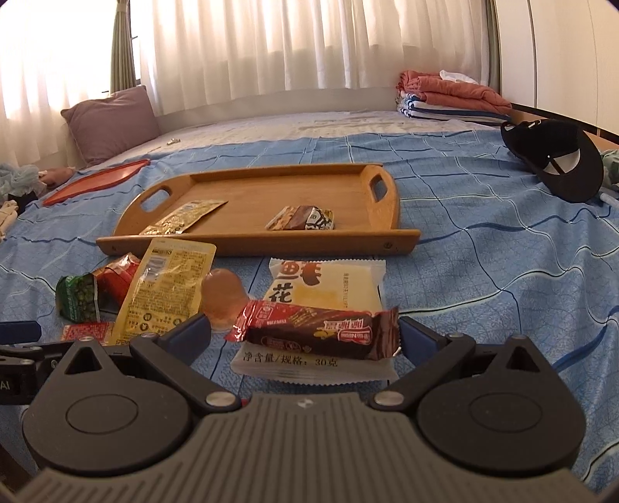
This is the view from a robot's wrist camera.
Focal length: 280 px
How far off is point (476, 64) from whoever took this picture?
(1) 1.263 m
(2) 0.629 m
1
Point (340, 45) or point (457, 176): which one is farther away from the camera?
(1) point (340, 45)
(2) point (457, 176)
1
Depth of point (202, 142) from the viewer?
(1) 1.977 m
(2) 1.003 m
2
